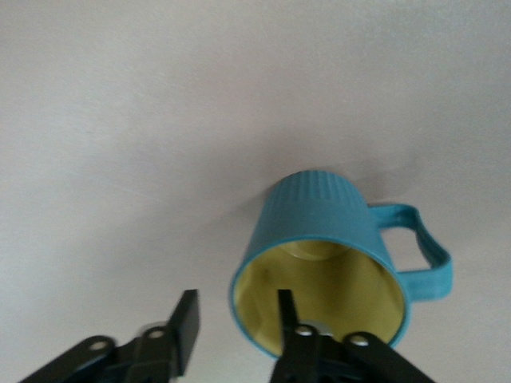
Prompt: How much should the end effector move right or left, up or down, and forward or back to get to the handle? Roughly is fine.
Response: right by 94 millimeters; up by 18 millimeters; back by 15 millimeters

Prompt: Tell me the sideways offset of the cup relative to the end effector. Roughly is fine.
Response: right by 56 millimeters

Prompt: What forward advance puts the fingertips level with the cup? Roughly is fine.
Response: about 70 millimeters

